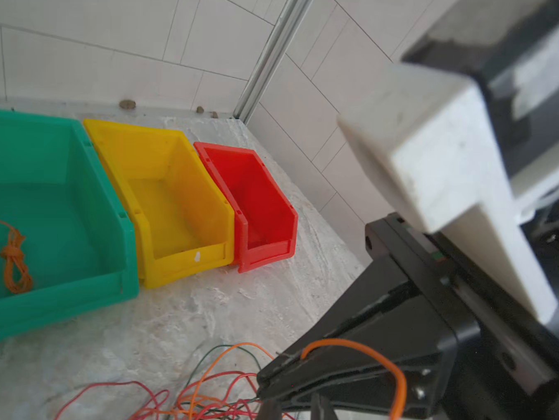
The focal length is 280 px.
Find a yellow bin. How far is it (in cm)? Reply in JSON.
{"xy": [174, 202], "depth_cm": 40.3}
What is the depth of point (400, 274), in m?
0.122
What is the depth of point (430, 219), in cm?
6.3
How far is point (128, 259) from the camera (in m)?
0.260
